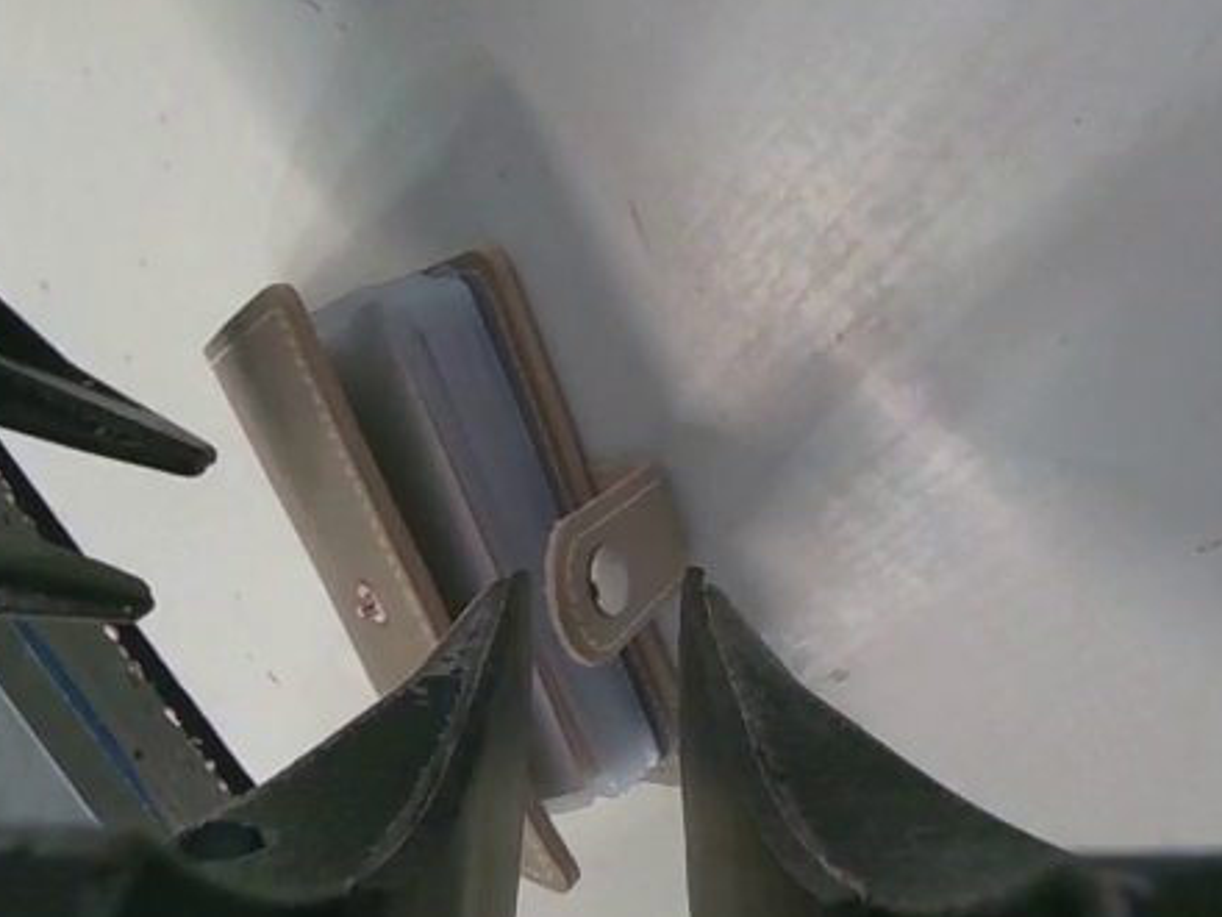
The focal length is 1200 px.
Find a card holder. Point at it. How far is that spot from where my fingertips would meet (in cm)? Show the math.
Where the fingertips would meet: at (602, 604), depth ~ 14.9 cm
Card holder: at (412, 468), depth ~ 18.8 cm
Ahead = object depth - fingertip depth = 18.8 - 14.9 = 3.9 cm
Right of the fingertips ~ -3.0 cm
Down from the fingertips ~ -1.7 cm
Total distance = sqrt(ahead**2 + right**2 + down**2) = sqrt(3.9**2 + (-3.0)**2 + (-1.7)**2) = 5.2 cm
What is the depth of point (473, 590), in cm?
19.0
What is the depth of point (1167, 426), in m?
0.140
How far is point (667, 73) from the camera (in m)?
0.163
